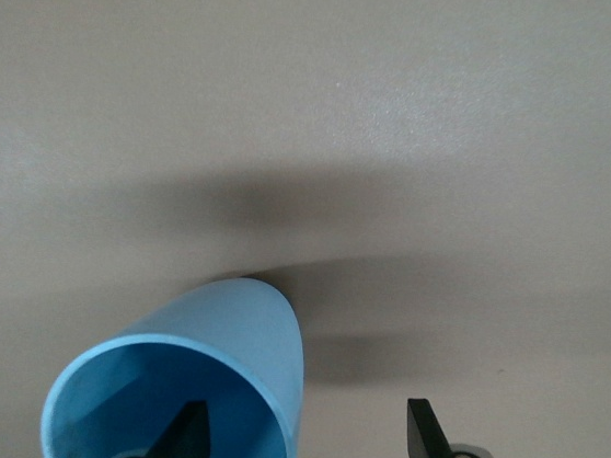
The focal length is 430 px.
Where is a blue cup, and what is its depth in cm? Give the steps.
Position in the image: (221, 346)
Edge pixels: (47, 399), (301, 399)
Apparent span = 301 − 47 = 254 px
Real span ≈ 8.2 cm
Depth = focal length × real span / apparent span = 430 × 8.2 / 254 = 13.9 cm
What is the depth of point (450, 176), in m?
0.205
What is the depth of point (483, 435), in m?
0.237
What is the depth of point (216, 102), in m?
0.201
